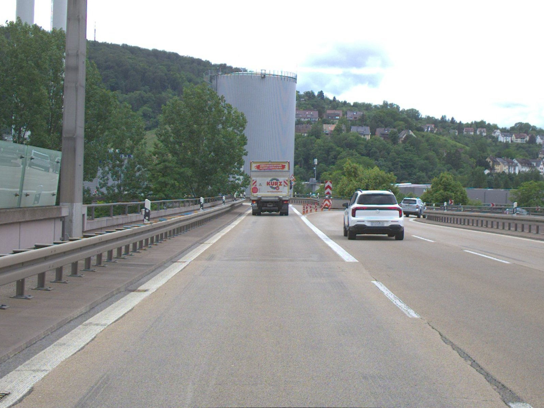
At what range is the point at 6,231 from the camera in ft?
56.7

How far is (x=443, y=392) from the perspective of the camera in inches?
347

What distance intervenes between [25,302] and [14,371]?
5.07m

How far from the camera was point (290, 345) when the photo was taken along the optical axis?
11456mm

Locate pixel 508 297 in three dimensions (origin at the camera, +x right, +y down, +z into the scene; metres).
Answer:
(3.54, 1.38, 17.34)

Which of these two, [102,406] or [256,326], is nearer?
[102,406]

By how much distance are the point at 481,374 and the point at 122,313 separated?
19.4ft

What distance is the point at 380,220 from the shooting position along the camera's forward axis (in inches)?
1482

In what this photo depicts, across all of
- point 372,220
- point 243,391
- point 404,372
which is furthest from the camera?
point 372,220

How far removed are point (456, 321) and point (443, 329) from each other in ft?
3.04

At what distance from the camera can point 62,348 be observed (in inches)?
436

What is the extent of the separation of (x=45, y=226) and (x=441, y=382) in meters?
12.1

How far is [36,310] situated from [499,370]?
6012 mm

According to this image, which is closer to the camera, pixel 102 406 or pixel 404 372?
pixel 102 406

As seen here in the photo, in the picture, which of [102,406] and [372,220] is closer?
[102,406]

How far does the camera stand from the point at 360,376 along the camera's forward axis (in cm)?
959

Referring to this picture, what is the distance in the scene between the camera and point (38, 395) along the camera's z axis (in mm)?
8528

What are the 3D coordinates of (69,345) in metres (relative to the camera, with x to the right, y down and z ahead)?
(-1.94, 1.35, 11.23)

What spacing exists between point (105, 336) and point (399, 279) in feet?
31.9

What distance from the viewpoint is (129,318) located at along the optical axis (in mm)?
13856

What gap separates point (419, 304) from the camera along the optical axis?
16.0 meters

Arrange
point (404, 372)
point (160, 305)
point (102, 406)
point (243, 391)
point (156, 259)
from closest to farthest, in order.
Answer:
point (102, 406)
point (243, 391)
point (404, 372)
point (160, 305)
point (156, 259)

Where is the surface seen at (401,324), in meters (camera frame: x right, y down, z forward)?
(1.49, 1.38, 13.43)
